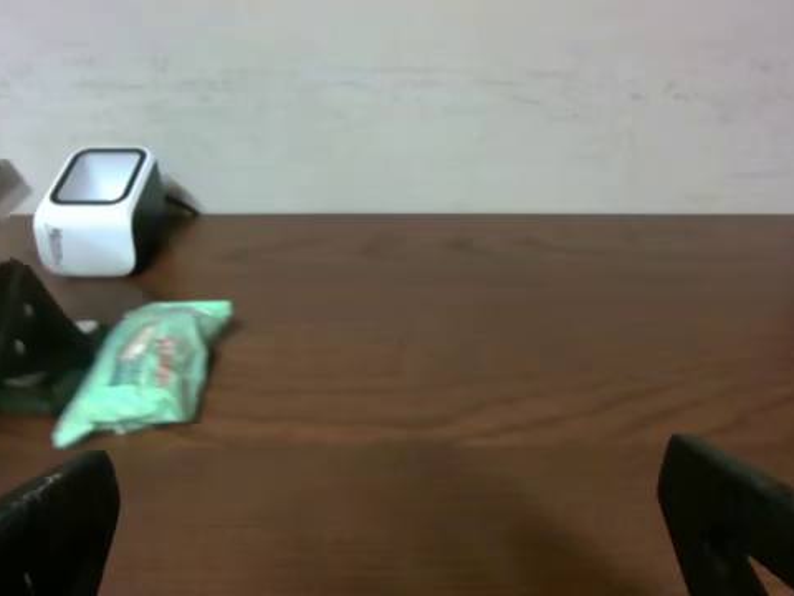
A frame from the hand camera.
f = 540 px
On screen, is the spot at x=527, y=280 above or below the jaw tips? above
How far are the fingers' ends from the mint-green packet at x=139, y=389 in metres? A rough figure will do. about 0.27 m
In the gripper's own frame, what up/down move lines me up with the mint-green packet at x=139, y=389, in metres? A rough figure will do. 0.12 m down
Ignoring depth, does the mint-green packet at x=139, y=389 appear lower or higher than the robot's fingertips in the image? higher
